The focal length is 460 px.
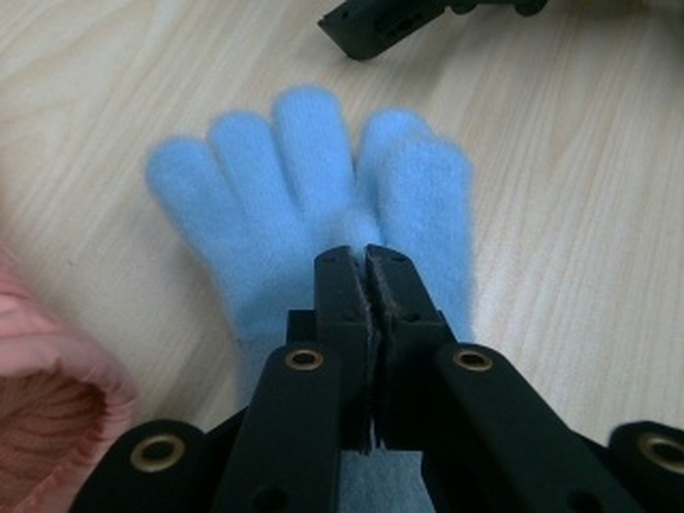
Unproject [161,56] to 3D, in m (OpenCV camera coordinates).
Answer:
(-0.068, -0.075, 0.170)

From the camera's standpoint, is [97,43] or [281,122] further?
[97,43]

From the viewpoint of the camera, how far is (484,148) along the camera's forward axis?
0.181 m

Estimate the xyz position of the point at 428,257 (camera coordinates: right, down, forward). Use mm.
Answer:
(21, 0, 117)

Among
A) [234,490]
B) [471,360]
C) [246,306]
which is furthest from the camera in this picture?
[246,306]

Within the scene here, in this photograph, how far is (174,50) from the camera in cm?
17.2

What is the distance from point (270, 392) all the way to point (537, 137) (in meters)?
0.166

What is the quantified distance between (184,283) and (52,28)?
11.3cm

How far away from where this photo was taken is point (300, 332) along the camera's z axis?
0.086 metres

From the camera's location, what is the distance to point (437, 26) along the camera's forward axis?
20.0 cm

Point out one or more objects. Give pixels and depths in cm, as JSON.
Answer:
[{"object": "fluffy blue glove", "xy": [315, 204], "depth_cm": 12.8}]

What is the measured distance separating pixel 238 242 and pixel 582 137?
5.97 inches

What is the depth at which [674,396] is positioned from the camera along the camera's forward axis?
0.159 meters

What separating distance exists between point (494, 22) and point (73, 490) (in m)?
0.230

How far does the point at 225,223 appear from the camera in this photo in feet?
0.391

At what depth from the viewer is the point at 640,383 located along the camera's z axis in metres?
0.158

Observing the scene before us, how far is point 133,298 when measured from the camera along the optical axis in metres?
0.135

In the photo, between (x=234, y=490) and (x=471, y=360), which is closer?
(x=234, y=490)
